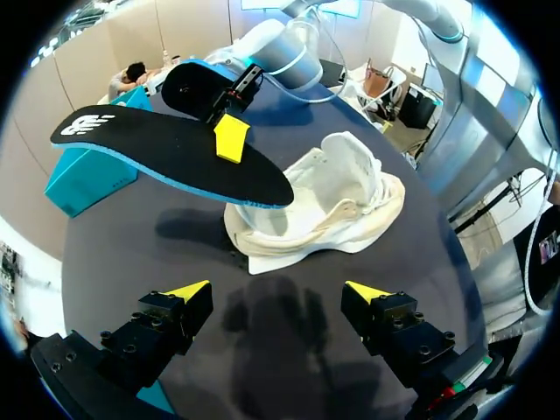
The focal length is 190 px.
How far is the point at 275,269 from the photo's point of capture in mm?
249

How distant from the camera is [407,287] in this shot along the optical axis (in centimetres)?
23.0

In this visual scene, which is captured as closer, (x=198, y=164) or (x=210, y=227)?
(x=198, y=164)

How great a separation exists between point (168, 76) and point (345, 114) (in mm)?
476

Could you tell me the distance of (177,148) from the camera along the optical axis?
0.363 ft

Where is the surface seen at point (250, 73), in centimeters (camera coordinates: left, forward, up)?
(3.0, 15.6, 15.1)

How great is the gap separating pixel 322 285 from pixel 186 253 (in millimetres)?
208

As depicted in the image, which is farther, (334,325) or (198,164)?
(334,325)

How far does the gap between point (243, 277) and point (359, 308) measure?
19.1 centimetres

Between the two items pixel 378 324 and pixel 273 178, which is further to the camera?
pixel 273 178

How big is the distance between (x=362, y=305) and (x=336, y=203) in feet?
0.63

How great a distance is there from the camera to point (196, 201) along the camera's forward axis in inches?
12.07

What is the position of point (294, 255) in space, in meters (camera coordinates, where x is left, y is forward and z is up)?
(-0.021, 0.238, -0.053)

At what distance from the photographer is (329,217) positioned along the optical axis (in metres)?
0.18

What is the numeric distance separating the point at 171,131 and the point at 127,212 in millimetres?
300

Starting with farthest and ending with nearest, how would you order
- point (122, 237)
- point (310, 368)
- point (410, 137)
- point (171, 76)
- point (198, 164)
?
point (410, 137)
point (122, 237)
point (310, 368)
point (171, 76)
point (198, 164)

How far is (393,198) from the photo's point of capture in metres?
0.24

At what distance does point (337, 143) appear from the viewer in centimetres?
17.2

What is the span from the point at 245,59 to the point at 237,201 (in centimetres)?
27.1

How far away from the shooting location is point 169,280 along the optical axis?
235 mm

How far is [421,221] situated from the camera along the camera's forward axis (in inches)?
11.37

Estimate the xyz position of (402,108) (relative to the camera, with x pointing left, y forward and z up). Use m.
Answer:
(-1.735, 1.831, 1.468)

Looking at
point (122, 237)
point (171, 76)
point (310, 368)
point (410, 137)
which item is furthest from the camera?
point (410, 137)
